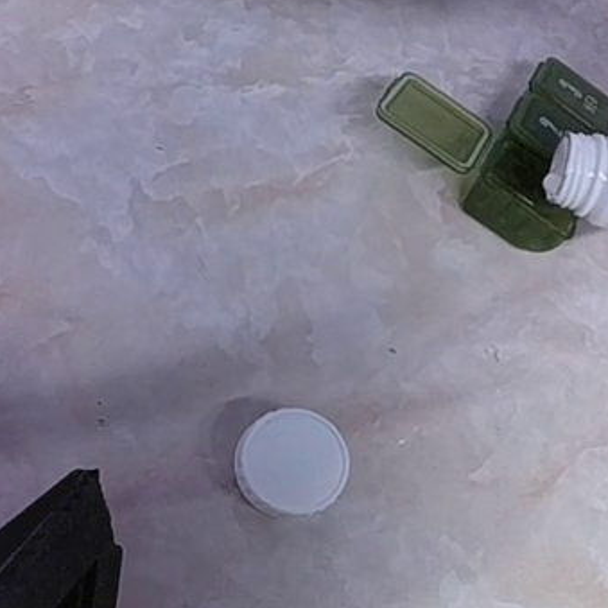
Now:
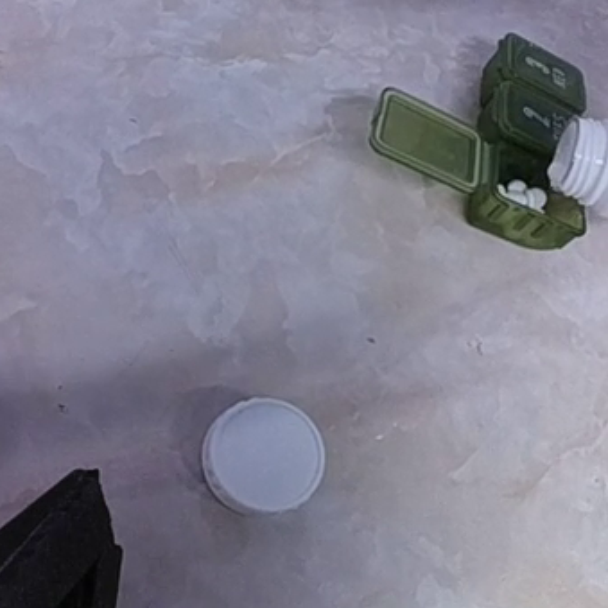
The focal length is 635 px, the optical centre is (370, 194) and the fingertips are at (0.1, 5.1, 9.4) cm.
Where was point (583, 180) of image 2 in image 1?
[576, 192]
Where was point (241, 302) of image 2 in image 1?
[268, 318]
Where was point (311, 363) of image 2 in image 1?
[335, 373]
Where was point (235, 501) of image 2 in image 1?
[266, 504]
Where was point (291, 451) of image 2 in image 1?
[318, 456]
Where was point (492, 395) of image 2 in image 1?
[509, 399]
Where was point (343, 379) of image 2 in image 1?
[366, 388]
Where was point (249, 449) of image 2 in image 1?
[278, 455]
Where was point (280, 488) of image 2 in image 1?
[308, 492]
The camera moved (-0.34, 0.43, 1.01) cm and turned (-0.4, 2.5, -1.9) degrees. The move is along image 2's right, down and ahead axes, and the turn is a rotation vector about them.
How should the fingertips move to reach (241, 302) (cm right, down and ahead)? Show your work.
In image 1: (268, 318)
Lens distortion: small
Corrected for the turn = (268, 318) rotated by (0.4, -2.5, 1.9) degrees = (235, 310)
Shift in y = 310 − 302 = 8 px, too small to triangulate
Depth ≈ 17.6 cm
Right of the camera = (x − centre x) × depth / focal length = (241 − 370) × 17.6 / 635 = -3.6 cm
Down from the camera = (y − centre y) × depth / focal length = (302 − 194) × 17.6 / 635 = 3.0 cm
From the fingertips = (right, down, depth) − fingertips = (-3.6, 3.0, 17.6) − (0.1, 5.1, 9.4) = (-3.7, -2.1, 8.2) cm
Between the fingers? no
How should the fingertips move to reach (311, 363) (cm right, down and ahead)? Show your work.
In image 1: (335, 373)
Lens distortion: too large to triangulate
Depth ≈ 17.4 cm
Right of the camera = (x − centre x) × depth / focal length = (311 − 370) × 17.4 / 635 = -1.6 cm
Down from the camera = (y − centre y) × depth / focal length = (363 − 194) × 17.4 / 635 = 4.6 cm
From the fingertips = (right, down, depth) − fingertips = (-1.6, 4.6, 17.4) − (0.1, 5.1, 9.4) = (-1.7, -0.5, 8.0) cm
Between the fingers? no
